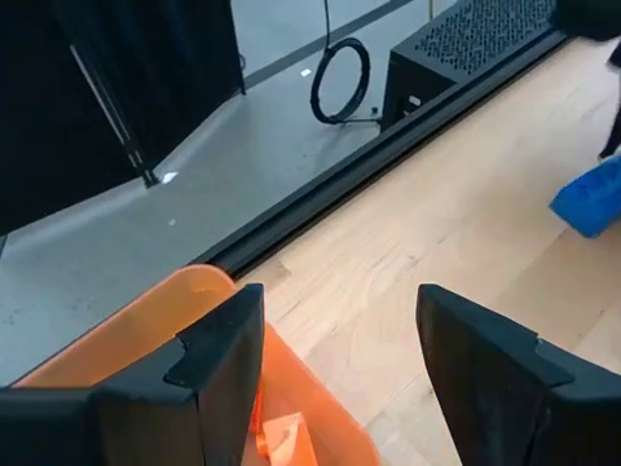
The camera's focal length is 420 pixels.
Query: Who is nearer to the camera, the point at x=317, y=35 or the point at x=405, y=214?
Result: point at x=405, y=214
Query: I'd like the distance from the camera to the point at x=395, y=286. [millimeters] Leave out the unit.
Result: 258
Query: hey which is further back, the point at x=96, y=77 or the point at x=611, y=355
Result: point at x=96, y=77
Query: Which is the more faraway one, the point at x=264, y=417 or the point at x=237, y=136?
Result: point at x=237, y=136
